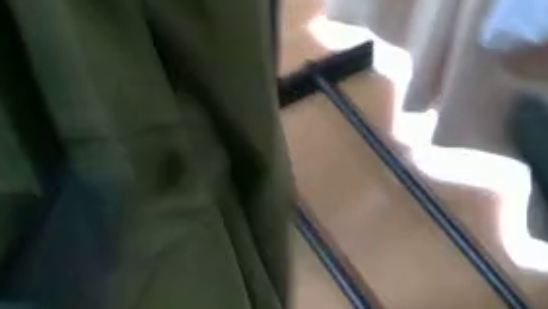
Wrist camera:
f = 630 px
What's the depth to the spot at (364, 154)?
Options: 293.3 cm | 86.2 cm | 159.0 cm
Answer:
86.2 cm
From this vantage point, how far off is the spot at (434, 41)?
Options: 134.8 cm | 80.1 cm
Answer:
80.1 cm
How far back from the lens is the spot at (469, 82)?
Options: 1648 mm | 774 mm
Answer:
774 mm
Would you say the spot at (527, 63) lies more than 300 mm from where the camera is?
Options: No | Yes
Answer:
Yes
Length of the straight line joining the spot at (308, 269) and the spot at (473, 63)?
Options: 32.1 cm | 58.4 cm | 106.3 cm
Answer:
32.1 cm
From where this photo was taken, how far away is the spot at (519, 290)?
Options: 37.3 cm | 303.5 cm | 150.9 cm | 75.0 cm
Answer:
75.0 cm
